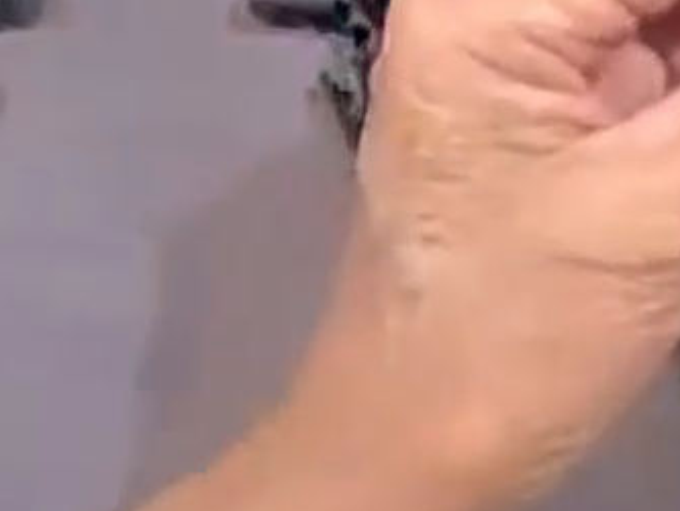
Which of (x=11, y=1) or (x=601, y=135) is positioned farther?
(x=11, y=1)

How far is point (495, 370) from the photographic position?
0.222m

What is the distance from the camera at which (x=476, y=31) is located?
0.743ft

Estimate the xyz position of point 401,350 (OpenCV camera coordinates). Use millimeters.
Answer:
(9, 14, 226)

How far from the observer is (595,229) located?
0.222 meters

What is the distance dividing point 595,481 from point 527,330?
9.0 centimetres

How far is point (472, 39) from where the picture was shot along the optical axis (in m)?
0.227

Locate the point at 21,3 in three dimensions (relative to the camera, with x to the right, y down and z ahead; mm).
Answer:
(-67, -53, 319)

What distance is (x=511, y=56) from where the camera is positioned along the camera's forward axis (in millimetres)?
225

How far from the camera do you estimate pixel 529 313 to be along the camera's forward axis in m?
0.222

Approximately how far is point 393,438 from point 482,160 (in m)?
0.044

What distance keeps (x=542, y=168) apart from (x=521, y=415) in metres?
0.037

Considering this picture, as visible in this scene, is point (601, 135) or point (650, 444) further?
point (650, 444)

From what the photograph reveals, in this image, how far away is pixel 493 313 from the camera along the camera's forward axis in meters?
0.222

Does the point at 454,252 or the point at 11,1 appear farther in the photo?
the point at 11,1

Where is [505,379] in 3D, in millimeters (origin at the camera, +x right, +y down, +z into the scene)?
(24, 18, 222)

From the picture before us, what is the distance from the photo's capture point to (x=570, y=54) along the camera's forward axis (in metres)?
0.227

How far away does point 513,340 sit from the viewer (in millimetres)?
221

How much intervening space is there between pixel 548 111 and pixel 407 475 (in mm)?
59

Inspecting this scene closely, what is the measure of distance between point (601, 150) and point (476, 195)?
2.0 centimetres
